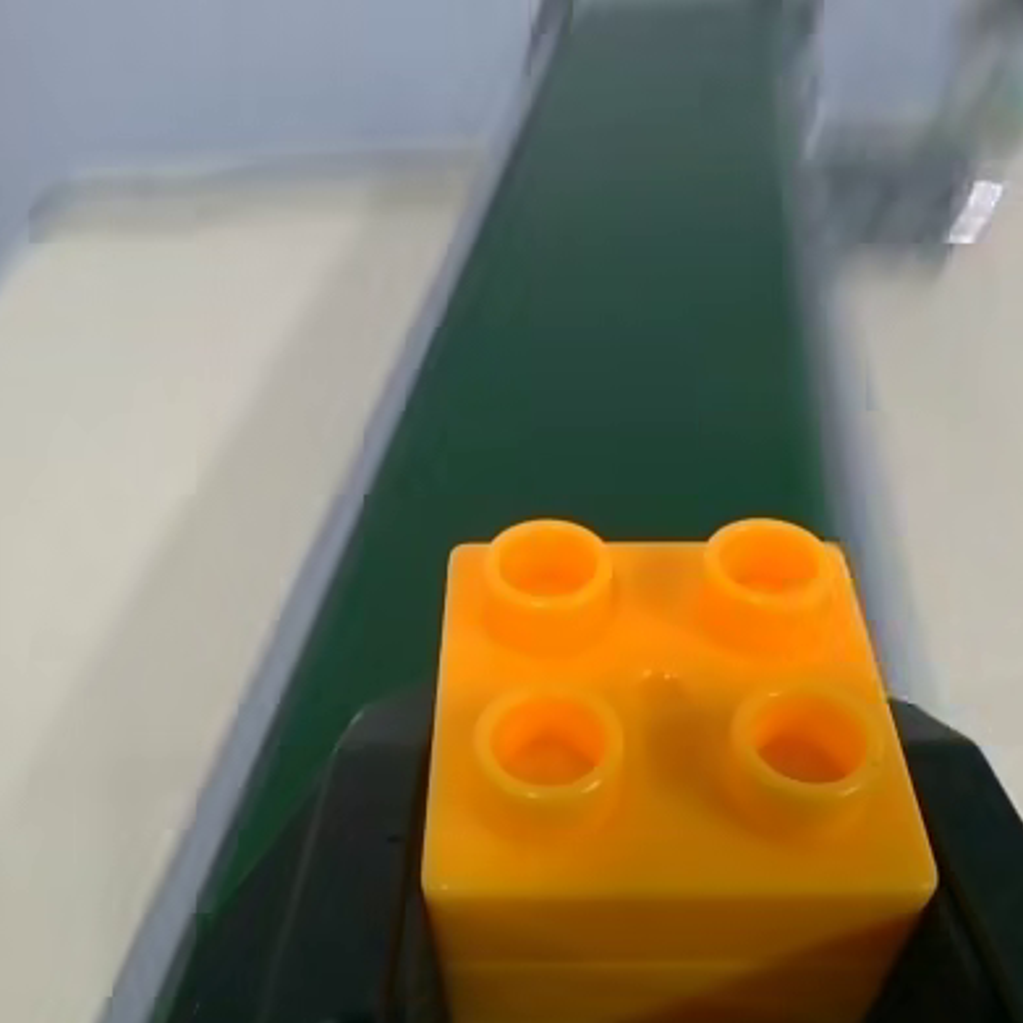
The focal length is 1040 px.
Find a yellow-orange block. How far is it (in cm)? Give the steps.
Pixel: (673, 830)
Edges: (427, 814), (919, 814)
Apparent size = 919 - 427 = 492 px
Real size ≈ 3.1 cm
Depth = focal length × real size / apparent size = 1040 × 3.1 / 492 = 6.6 cm
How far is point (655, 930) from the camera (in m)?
0.064
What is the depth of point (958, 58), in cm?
43.9
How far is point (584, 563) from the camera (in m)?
0.079
